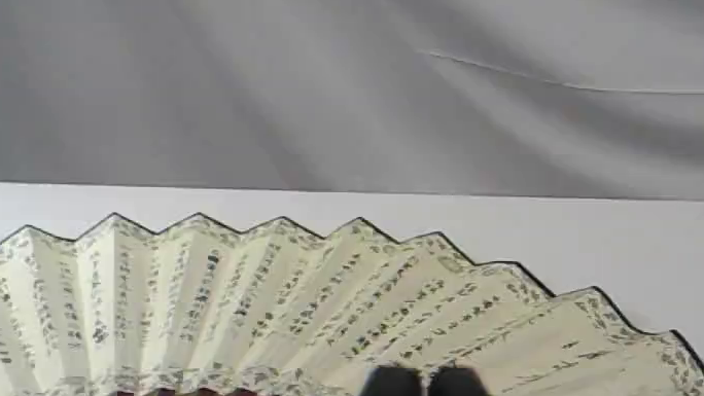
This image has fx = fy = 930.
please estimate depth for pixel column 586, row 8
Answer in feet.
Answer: 4.6
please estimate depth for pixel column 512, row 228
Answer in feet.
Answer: 2.1
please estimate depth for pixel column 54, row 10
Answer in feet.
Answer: 4.7
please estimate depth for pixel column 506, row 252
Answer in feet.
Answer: 2.0
